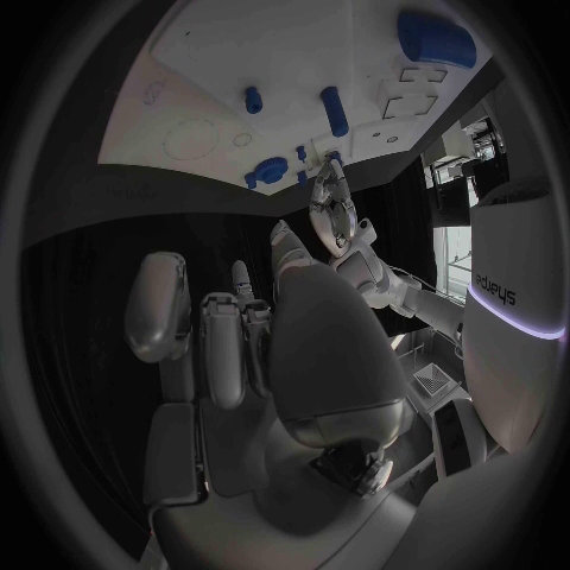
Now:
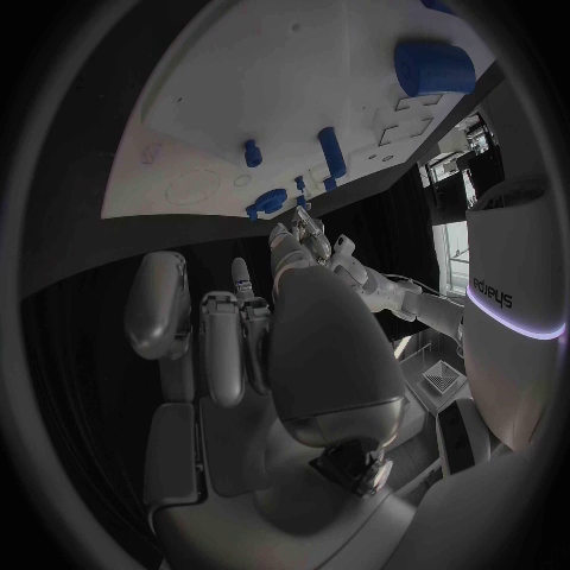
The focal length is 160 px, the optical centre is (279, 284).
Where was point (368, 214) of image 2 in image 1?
[369, 207]
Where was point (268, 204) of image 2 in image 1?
[268, 173]
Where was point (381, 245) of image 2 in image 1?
[381, 240]
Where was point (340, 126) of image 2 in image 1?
[344, 89]
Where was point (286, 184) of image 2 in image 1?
[287, 153]
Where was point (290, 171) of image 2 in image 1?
[291, 136]
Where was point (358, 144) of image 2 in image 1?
[361, 119]
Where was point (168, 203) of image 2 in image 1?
[165, 155]
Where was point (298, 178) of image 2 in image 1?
[300, 148]
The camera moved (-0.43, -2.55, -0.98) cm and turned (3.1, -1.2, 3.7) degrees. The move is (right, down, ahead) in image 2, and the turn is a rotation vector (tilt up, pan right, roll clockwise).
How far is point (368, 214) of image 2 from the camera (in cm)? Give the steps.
Match in image 1: (369, 207)
Lens distortion: too large to triangulate
Depth by eye ~ 120.2 cm
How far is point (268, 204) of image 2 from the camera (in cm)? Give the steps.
Match in image 1: (268, 173)
Lens distortion: too large to triangulate
Depth by eye ~ 26.9 cm
